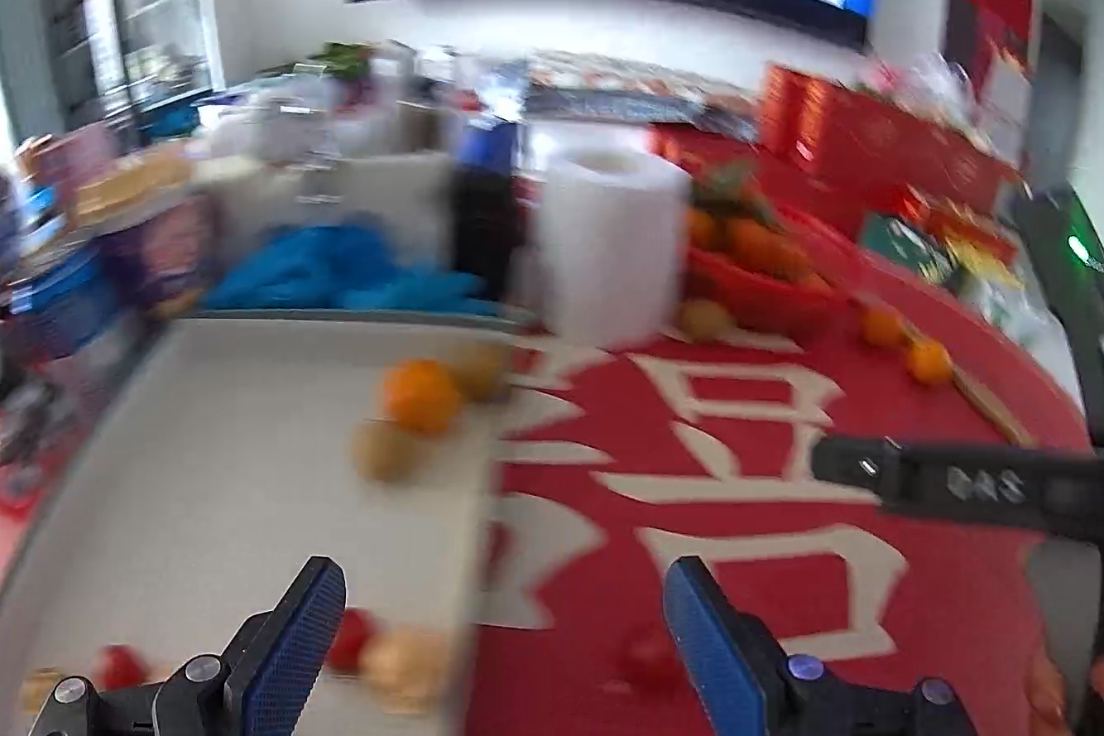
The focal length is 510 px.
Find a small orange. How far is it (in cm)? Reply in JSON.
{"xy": [421, 395], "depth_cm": 21.2}
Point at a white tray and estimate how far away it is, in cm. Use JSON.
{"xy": [214, 478], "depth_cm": 21.6}
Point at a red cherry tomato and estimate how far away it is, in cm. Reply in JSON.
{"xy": [357, 631], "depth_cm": 15.2}
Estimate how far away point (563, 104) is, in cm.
127.2
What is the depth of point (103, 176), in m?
0.191
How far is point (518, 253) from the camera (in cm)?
28.6
